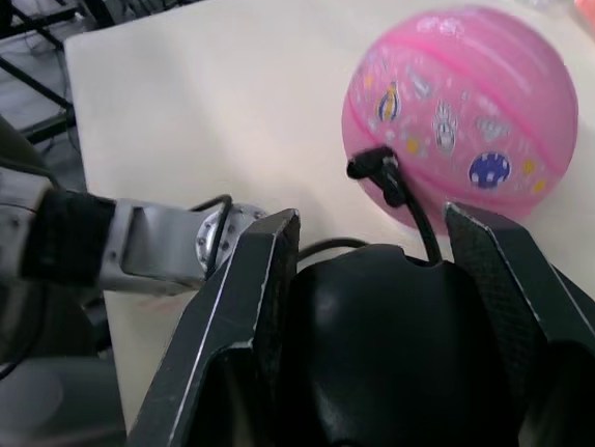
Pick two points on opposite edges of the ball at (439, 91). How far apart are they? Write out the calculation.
Real size ≈ 16.1 cm
Endpoints: (377, 40), (553, 187)
Size in the image = sqrt((553 - 377)^2 + (187 - 40)^2) = 229 px
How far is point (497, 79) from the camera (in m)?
0.24
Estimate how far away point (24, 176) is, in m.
0.24
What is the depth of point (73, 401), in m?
0.36
